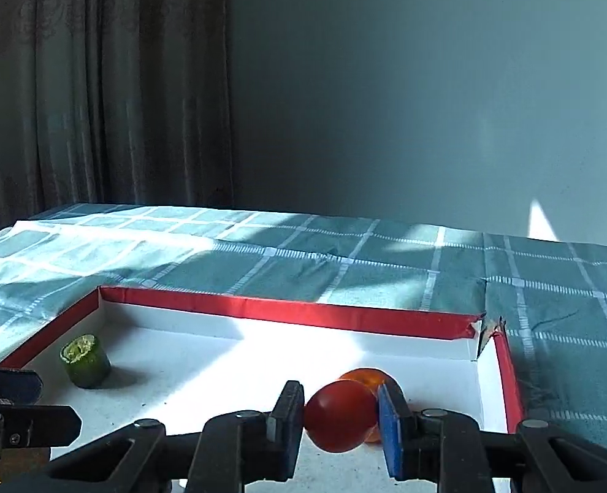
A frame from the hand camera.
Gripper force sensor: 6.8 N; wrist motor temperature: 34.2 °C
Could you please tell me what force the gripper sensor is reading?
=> The gripper force sensor is reading 6.8 N.
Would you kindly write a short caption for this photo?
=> A robot gripper works above a sunlit tray on a cloth-covered surface.
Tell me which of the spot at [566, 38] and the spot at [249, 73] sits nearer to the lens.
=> It's the spot at [566, 38].
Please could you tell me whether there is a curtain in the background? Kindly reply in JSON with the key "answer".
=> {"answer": "yes"}
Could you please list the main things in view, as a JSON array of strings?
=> ["robot gripper", "round red tomato-like object", "orange object behind the gripper", "short green vegetable piece", "white tray with red edges", "checked cloth", "curtain", "wall"]
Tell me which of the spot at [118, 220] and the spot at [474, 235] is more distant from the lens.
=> The more distant is the spot at [118, 220].
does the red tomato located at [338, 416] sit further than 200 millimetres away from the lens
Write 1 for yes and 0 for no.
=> 0
